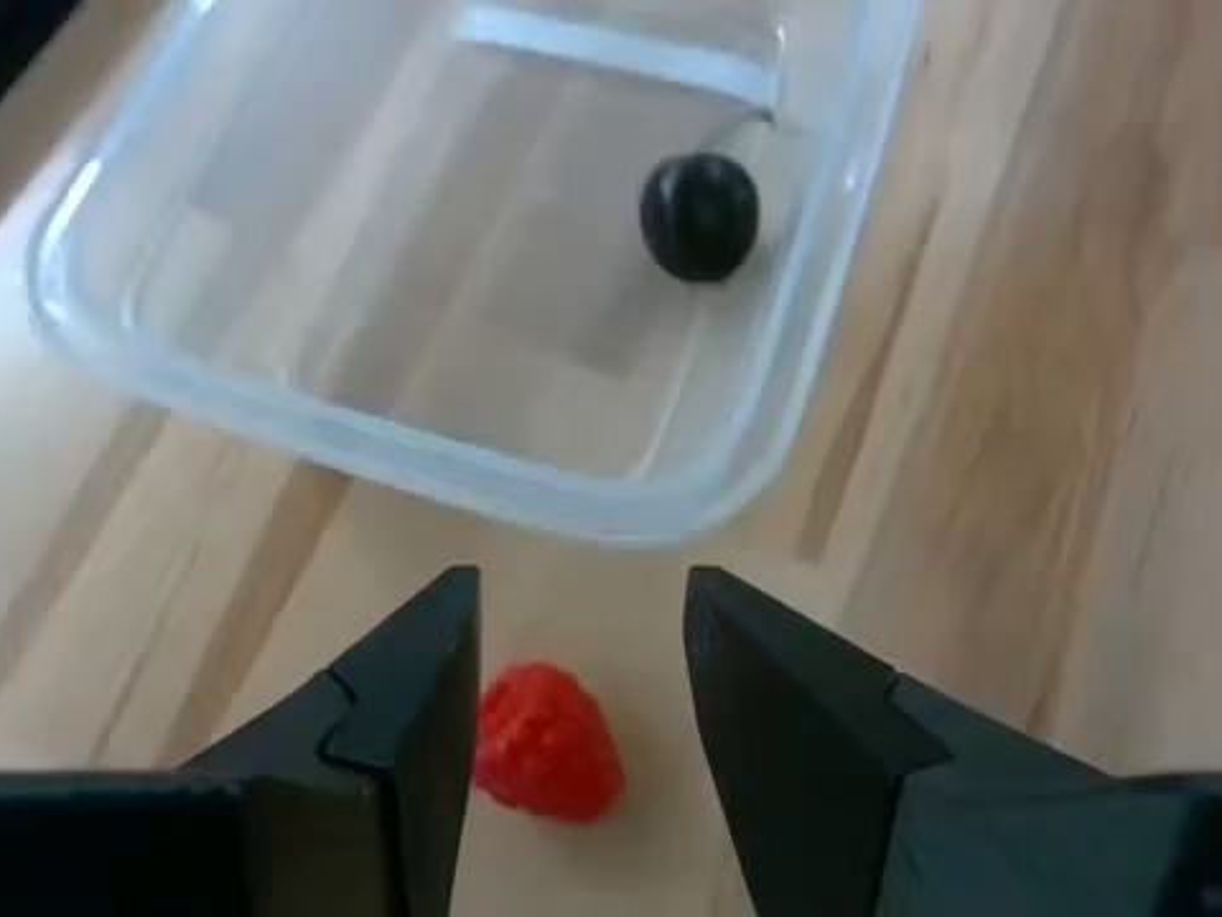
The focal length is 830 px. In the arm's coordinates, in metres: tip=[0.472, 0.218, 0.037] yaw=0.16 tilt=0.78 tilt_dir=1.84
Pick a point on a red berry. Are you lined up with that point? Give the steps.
Red berry: pixel (543, 742)
Spot straight below the gripper: (606, 669)
Error right in the image ≈ -0.010 m
Error up in the image ≈ -0.014 m
Image right, in the arm's axes = (cos(yaw), sin(yaw)) = (cos(0.16), sin(0.16)) = (0.987, 0.159)
Image up, in the arm's axes = (-sin(yaw), cos(yaw)) = (-0.159, 0.987)
Move = error right * image right + error up * image up = -0.010 * (0.987, 0.159) + (-0.014) * (-0.159, 0.987) = (-0.008, -0.015) m
Goal = tip + move = (0.472, 0.218) + (-0.008, -0.015) = (0.464, 0.203) m
Distance to move = sqrt((-0.008)^2 + (-0.015)^2) = 0.017 m
Lined up (within 0.02 m)? 0.017 < 0.02, so yes
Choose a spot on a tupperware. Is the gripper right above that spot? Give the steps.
Tupperware: pixel (444, 472)
Spot straight below the gripper: (606, 669)
Error right in the image ≈ -0.030 m
Error up in the image ≈ 0.039 m
Image right, in the arm's axes = (cos(yaw), sin(yaw)) = (cos(0.16), sin(0.16)) = (0.987, 0.159)
Image up, in the arm's axes = (-sin(yaw), cos(yaw)) = (-0.159, 0.987)
Move = error right * image right + error up * image up = -0.030 * (0.987, 0.159) + 0.039 * (-0.159, 0.987) = (-0.036, 0.034) m
Goal = tip + move = (0.472, 0.218) + (-0.036, 0.034) = (0.436, 0.252) m
Distance to move = sqrt((-0.036)^2 + 0.034^2) = 0.050 m
Lined up (within 0.02 m)? 0.050 >= 0.02, so no
